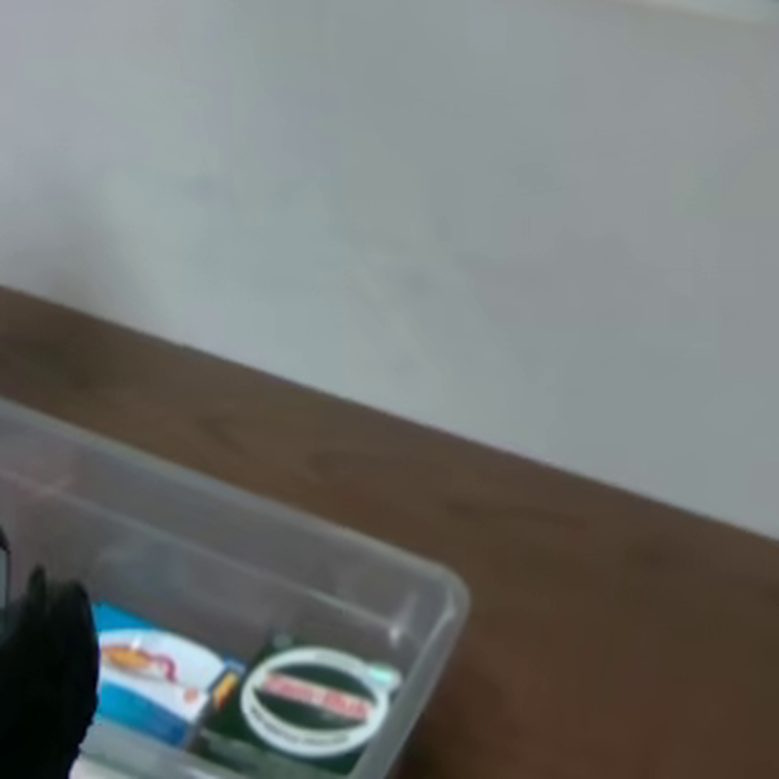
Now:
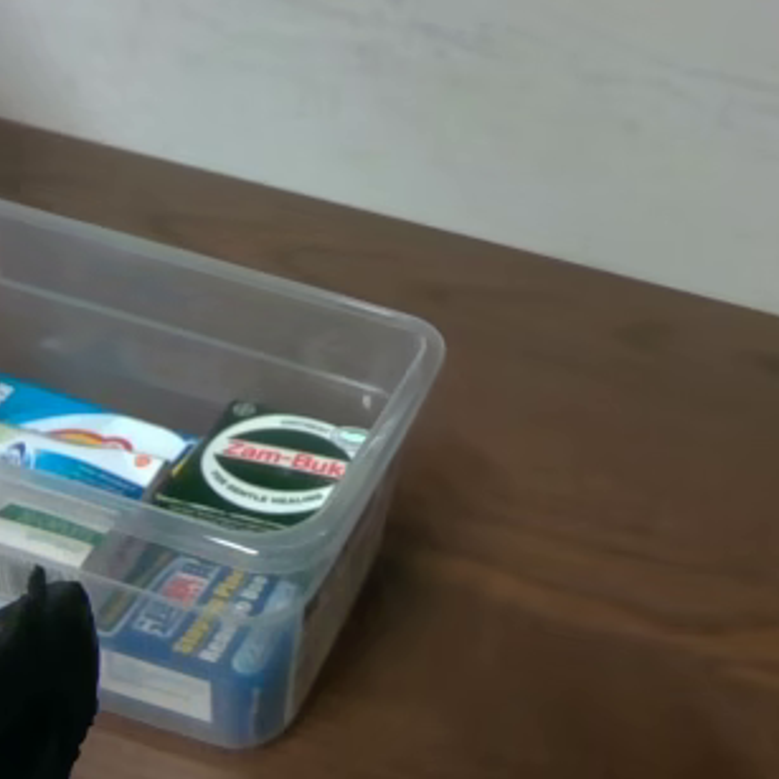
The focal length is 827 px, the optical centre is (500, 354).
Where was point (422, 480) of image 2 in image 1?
[436, 709]
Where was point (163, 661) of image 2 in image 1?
out of view
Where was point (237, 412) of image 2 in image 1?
[276, 643]
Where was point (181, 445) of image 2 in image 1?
[221, 666]
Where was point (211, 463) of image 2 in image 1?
[250, 698]
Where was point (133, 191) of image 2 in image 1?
[188, 389]
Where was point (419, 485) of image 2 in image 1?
[433, 714]
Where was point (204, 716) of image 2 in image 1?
out of view
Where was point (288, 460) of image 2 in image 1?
[319, 698]
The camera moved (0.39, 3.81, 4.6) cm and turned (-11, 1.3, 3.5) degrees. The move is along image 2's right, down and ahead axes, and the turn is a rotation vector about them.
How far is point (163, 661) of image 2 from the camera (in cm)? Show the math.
Match in image 1: out of view, so can't triangulate
Depth: about 24.6 cm
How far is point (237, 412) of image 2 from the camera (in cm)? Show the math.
Match in image 1: (276, 643)
Lens distortion: small
With the camera's turn undone = (276, 643) rotated by (11, -1.3, -3.5) degrees = (280, 488)
Disparity in y = 488 - 412 = 76 px
Pixels from centre = 488 - 354 = 134 px
Depth = (focal length * move down - pixels from centre * move ahead) / disparity = (827 * 3.81 - 134 * 4.6) / 76 = (3150.87 - 616.4) / 76 = 2534.47 / 76 = 33.3 cm
